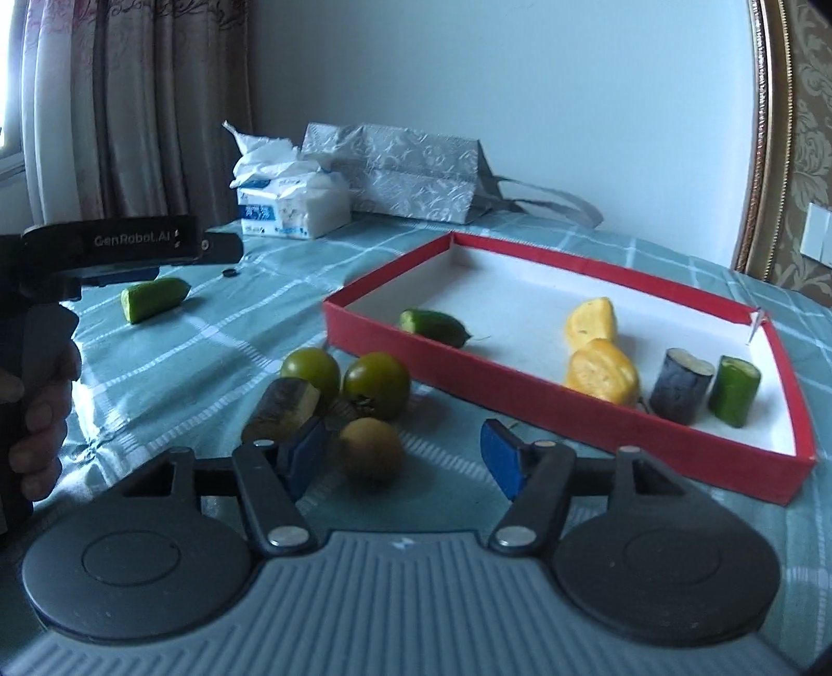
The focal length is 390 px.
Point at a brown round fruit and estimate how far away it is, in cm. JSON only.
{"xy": [371, 448], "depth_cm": 15.7}
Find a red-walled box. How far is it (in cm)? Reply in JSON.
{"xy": [452, 372], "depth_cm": 20.3}
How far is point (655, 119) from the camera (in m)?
0.494
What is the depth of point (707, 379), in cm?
16.5
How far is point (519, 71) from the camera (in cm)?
59.2
